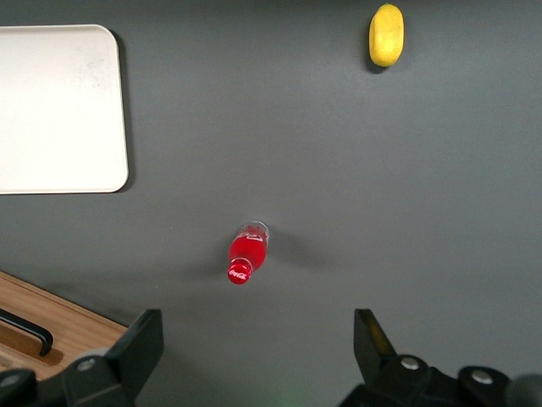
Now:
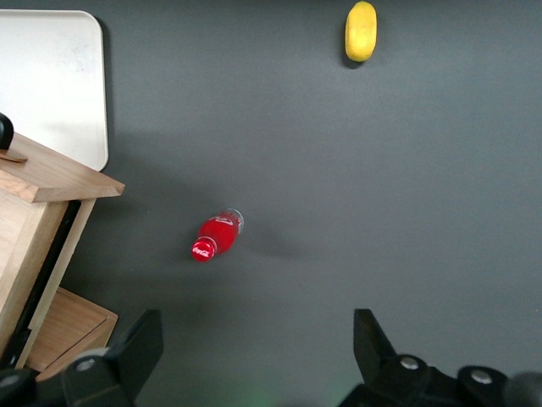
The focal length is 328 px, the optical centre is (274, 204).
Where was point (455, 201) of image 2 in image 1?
[484, 205]
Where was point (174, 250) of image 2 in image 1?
[199, 265]
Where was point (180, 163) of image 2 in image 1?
[203, 177]
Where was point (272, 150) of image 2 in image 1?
[296, 160]
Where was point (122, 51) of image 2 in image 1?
[138, 64]
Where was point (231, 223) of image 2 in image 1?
[261, 239]
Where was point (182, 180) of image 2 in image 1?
[205, 194]
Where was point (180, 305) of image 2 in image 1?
[207, 320]
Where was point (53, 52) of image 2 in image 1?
[68, 68]
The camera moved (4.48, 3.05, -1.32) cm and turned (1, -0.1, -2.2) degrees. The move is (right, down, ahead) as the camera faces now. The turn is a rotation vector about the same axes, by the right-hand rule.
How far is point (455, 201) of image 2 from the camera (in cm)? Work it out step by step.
Same point in image 1: (484, 205)
Lens distortion: small
Without the rotation = (484, 205) rotated by (-1, 0.1, 2.2) degrees = (485, 219)
Shift in x = 485 - 455 = 30 px
Pixels from centre = 485 - 274 = 211 px
Depth = (focal length * move right - pixels from centre * move ahead) / shift = (328 * 4.48 - 211 * (-1.32)) / 30 = (1469.44 - (-278.52)) / 30 = 1747.96 / 30 = 58.3 cm
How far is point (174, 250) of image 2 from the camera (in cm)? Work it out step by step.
Same point in image 1: (199, 265)
Lens distortion: small
Without the rotation = (199, 265) rotated by (-1, 0.1, 2.2) degrees = (197, 268)
Shift in x = 197 - 174 = 23 px
Pixels from centre = 197 - 274 = -77 px
Depth = (focal length * move right - pixels from centre * move ahead) / shift = (328 * 4.48 - (-77) * (-1.32)) / 23 = (1469.44 - 101.64) / 23 = 1367.8 / 23 = 59.5 cm
